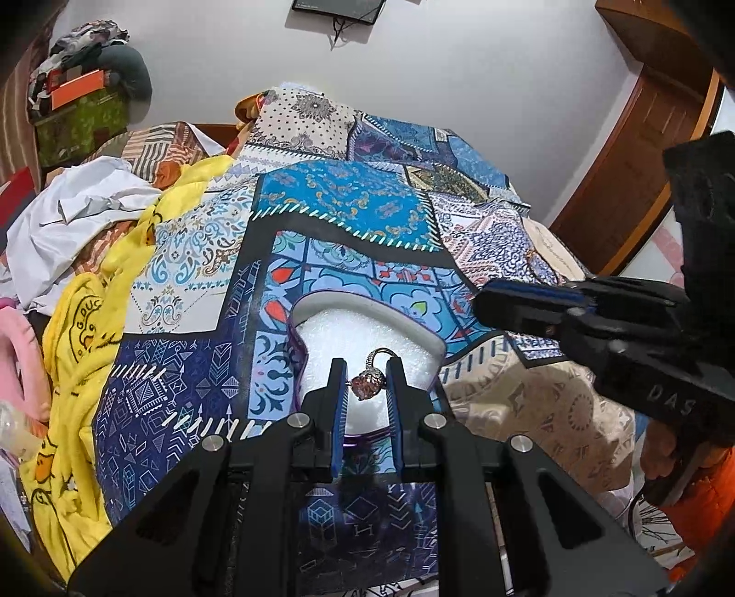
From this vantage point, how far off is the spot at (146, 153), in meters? around 0.595 m
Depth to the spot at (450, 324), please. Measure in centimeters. around 23.9 cm
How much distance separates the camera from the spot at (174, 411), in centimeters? around 14.3 cm
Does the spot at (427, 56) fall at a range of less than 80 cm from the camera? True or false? false
